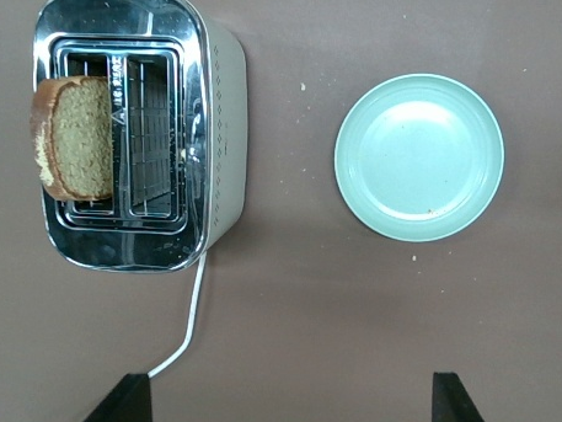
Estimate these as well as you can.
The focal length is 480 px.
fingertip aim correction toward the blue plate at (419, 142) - 12.5cm right, 9.8cm up
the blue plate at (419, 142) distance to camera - 57.4cm
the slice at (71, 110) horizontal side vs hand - left
